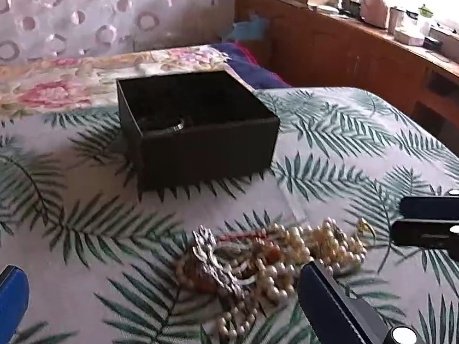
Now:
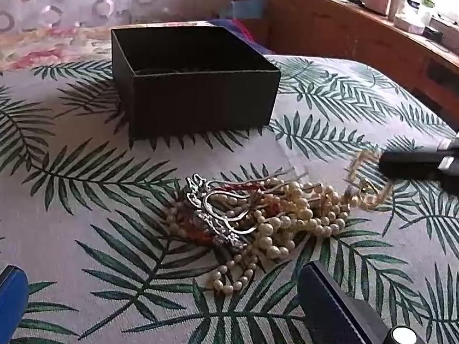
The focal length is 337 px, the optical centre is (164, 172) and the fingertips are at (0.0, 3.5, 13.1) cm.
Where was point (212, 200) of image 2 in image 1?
[217, 251]
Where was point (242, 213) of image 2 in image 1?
[244, 262]
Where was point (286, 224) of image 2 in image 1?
[285, 271]
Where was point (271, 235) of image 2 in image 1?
[272, 276]
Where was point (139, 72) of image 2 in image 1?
[146, 131]
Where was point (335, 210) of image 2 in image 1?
[331, 254]
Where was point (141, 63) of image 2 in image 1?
[147, 116]
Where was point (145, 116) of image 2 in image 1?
[152, 169]
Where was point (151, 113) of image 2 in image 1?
[158, 166]
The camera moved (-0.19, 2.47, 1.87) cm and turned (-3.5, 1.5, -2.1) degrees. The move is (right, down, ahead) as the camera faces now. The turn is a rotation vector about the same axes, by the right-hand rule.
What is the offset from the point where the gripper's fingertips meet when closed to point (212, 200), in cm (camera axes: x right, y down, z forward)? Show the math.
Same point in image 1: (217, 251)
Lens distortion: too large to triangulate
Estimated depth ≈ 22.2 cm
Right of the camera = (x - centre x) × depth / focal length = (212 - 164) × 22.2 / 337 = 3.2 cm
Down from the camera = (y - centre y) × depth / focal length = (200 - 172) × 22.2 / 337 = 1.8 cm
From the fingertips = (right, down, depth) - fingertips = (3.2, 1.8, 22.2) - (0.0, 3.5, 13.1) = (3.2, -1.7, 9.1) cm
Between the fingers? no
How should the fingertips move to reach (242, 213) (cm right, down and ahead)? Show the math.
Same point in image 1: (244, 262)
Lens distortion: too large to triangulate
Estimated depth ≈ 20.3 cm
Right of the camera = (x - centre x) × depth / focal length = (242 - 164) × 20.3 / 337 = 4.7 cm
Down from the camera = (y - centre y) × depth / focal length = (213 - 172) × 20.3 / 337 = 2.5 cm
From the fingertips = (right, down, depth) - fingertips = (4.7, 2.5, 20.3) - (0.0, 3.5, 13.1) = (4.7, -1.0, 7.2) cm
Between the fingers? no
